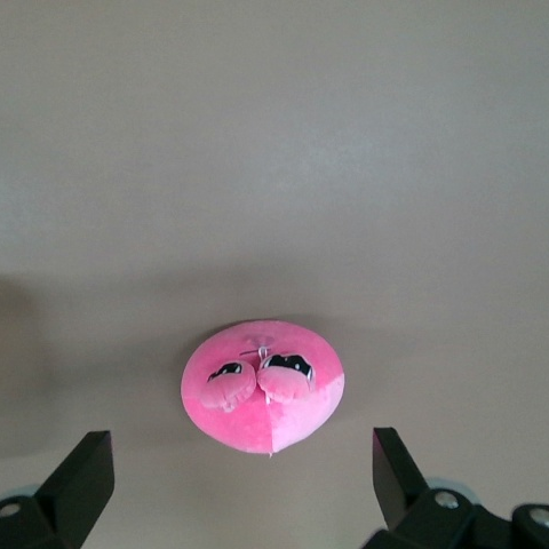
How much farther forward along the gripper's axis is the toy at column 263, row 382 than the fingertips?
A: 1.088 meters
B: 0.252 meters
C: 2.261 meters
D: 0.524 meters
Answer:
B
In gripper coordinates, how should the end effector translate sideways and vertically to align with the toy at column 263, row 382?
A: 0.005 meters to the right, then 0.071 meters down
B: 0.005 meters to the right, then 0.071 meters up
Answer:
A
